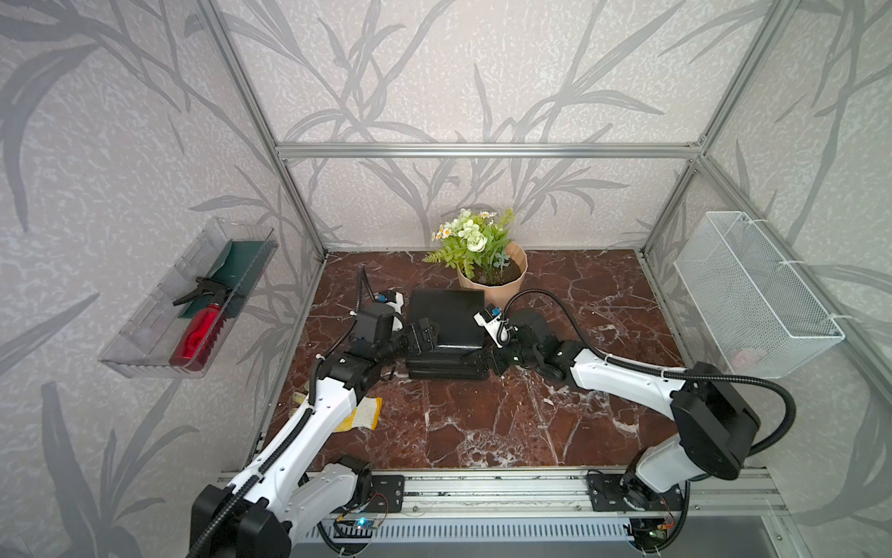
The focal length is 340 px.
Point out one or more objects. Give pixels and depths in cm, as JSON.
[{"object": "aluminium base rail", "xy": [423, 513], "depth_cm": 73.0}, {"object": "red handled garden tool", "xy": [193, 349], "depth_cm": 56.7}]
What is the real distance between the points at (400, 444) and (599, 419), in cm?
49.5
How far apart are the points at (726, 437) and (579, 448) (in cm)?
43.0
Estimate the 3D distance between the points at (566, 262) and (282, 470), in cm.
100.8
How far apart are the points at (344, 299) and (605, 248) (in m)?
0.930
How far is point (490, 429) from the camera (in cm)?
84.3
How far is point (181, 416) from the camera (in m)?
0.683
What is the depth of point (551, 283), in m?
1.135
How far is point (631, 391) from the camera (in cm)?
53.0
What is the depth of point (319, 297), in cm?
110.9
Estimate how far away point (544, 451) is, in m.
0.811
